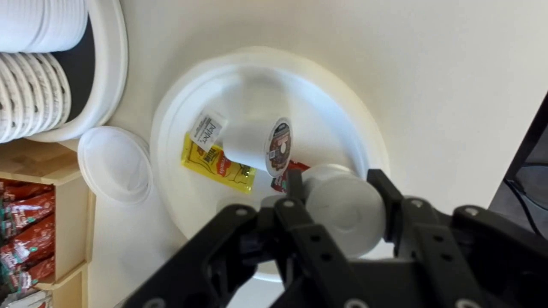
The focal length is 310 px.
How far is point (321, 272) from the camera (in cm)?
8.1
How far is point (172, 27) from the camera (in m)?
0.279
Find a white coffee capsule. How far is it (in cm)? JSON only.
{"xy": [346, 214], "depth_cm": 14.1}
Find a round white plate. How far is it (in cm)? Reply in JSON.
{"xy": [317, 100], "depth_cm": 25.5}
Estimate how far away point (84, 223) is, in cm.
39.9
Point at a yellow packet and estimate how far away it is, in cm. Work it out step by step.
Pixel: (218, 164)
Endpoints: (183, 148), (253, 179)
Size in pixels = √((253 - 183)² + (179 - 148)²) = 77 px
True size ≈ 7.7 cm
Depth = focal length × true size / size in pixels = 310 × 7.7 / 77 = 31.0 cm
